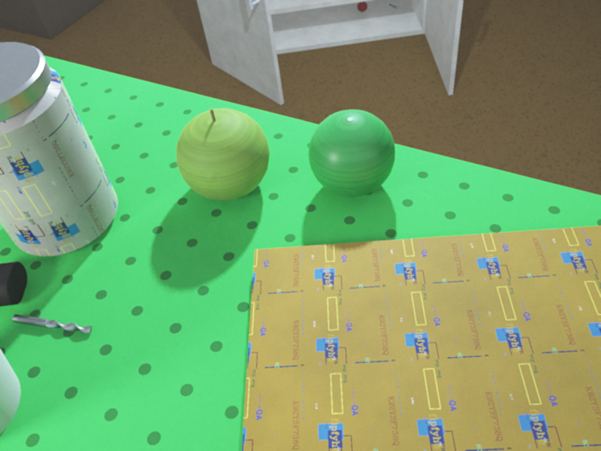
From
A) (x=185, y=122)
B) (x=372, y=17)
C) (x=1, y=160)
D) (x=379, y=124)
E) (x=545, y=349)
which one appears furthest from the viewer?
(x=372, y=17)

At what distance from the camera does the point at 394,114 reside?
5.987 ft

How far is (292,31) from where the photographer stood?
2190 mm

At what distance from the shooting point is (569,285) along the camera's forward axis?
36.8 centimetres

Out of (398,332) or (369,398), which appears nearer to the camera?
(369,398)

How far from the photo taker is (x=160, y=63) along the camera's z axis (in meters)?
2.170

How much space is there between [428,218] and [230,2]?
1.548m

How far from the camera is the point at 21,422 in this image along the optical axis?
36.1 cm

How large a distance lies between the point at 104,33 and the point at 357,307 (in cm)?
232.0

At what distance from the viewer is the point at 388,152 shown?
424 millimetres

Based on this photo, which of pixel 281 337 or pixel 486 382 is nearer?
pixel 486 382

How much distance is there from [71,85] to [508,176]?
1.477ft

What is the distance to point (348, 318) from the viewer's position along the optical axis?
36.9 cm

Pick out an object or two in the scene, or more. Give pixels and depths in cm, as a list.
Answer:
- ball (351, 153): 41.3 cm

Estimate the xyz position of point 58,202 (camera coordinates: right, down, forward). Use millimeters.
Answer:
(-172, -16, 412)

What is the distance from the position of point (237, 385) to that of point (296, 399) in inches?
1.82

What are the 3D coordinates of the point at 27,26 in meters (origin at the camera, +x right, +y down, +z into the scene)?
(-1.129, -0.821, 2.390)

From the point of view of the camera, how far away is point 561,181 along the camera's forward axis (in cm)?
156.2
